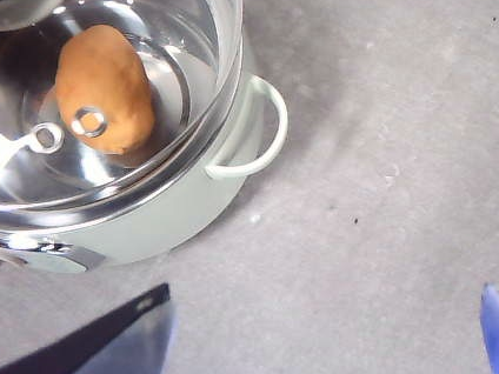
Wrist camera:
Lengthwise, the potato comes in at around 8.9 centimetres.
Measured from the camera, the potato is 36.0 centimetres away.
